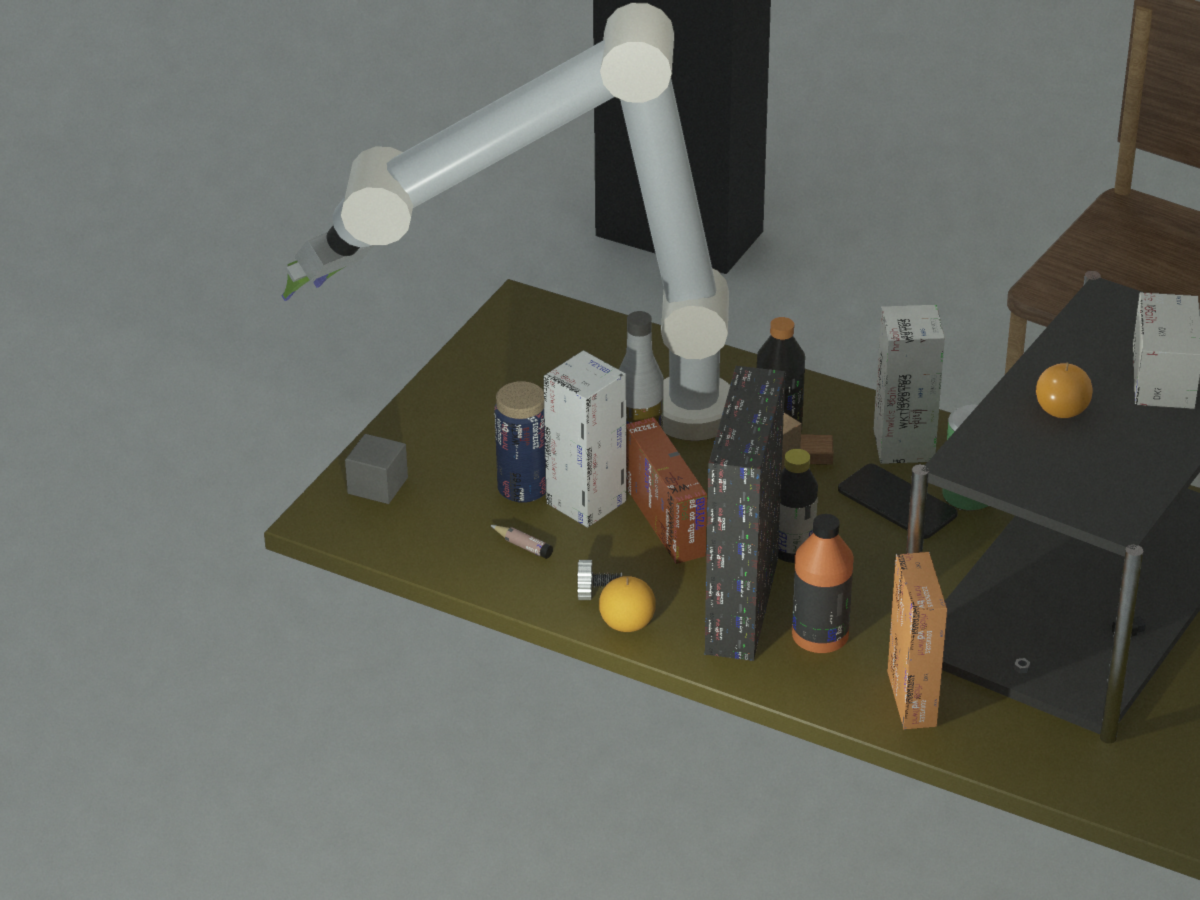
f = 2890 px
1. Distance between the marker at <525, 541> and the box at <585, 438> please
Use centimetres. Roughly is fine. Answer in a sentence.
The distance of the marker at <525, 541> from the box at <585, 438> is about 15cm.
2. Does the gap between the lens and the marker at <525, 541> exceed 540cm?
No.
3. Length of the straight line joining the bottle at <796, 504> and the spot at <748, 879> (centimetres)? Roughly is fine. Answer in a sentence.
Taking depth into account, the bottle at <796, 504> and the spot at <748, 879> are 108cm apart.
4. Work out how far the bottle at <796, 504> is from the camera's viewpoint. Use centimetres. Roughly is fine. Answer in a sentence.
Relative to the camera, the bottle at <796, 504> sits at a depth of 345cm.
5. Could you tell me how far apart the spot at <552, 682> and the spot at <377, 151> really are (centimetres)? Roughly is fine. Answer in a sentence.
A straight line from the spot at <552, 682> to the spot at <377, 151> would be 145cm long.
6. Tell me the distance from the camera to the spot at <552, 682>. Use centimetres. Roughly is fine. Tell me briefly.
From the lens, the spot at <552, 682> is about 470cm away.
7. Note to self: check how much farther the spot at <309, 394> is from the camera than the spot at <595, 473>. Use centimetres. Roughly is fine. Answer in a sentence.
From the camera, the spot at <309, 394> is more distant than the spot at <595, 473> by 179cm.
